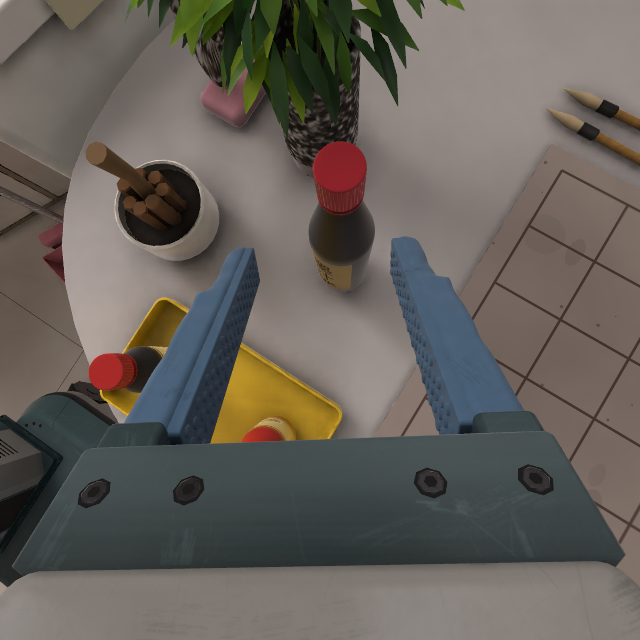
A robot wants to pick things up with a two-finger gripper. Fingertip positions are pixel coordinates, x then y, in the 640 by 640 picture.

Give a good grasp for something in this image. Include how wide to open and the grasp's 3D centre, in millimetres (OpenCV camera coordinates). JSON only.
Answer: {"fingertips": [[104, 191], [136, 154]], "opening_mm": 42, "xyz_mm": [-168, -124, 316]}

